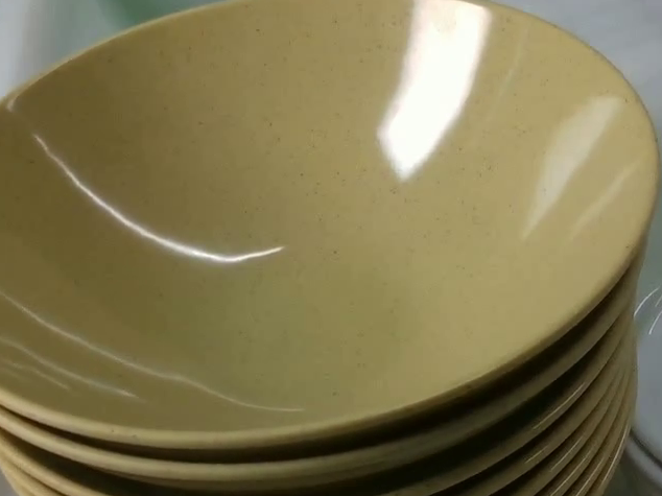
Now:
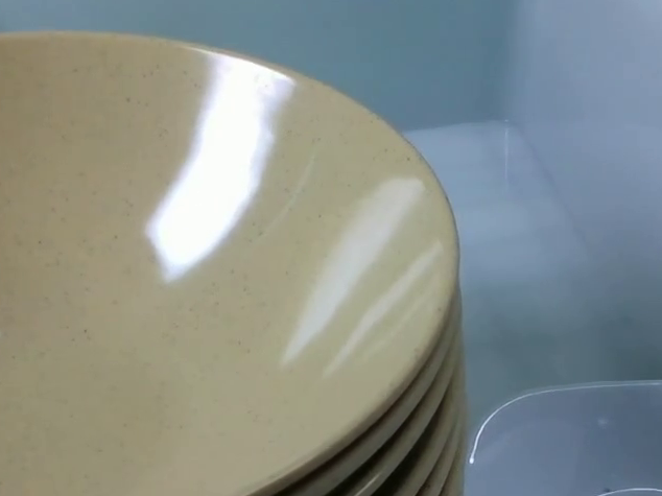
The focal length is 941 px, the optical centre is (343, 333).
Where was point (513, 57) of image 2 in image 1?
out of view
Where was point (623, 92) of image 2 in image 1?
out of view
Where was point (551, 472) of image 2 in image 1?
out of view
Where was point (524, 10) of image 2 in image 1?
out of view
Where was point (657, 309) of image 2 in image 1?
out of view
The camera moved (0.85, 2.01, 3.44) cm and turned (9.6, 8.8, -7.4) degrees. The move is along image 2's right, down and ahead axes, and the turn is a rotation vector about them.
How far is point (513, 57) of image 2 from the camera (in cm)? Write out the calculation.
In image 1: out of view, so can't triangulate
Estimated depth ≈ 55.3 cm
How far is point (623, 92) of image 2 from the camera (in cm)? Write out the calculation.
In image 1: out of view, so can't triangulate
Estimated depth ≈ 42.3 cm
